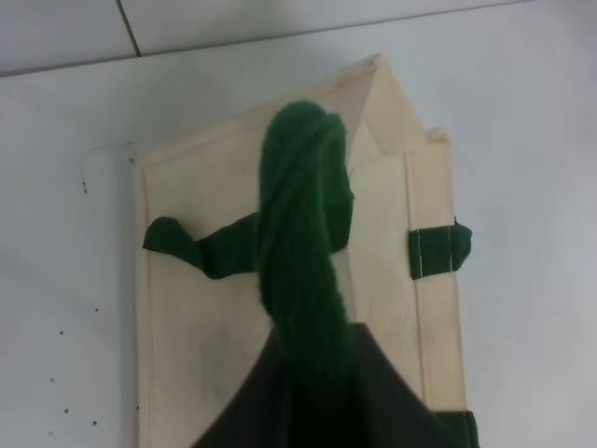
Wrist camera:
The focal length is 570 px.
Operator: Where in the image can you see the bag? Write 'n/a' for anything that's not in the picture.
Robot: [234, 309]
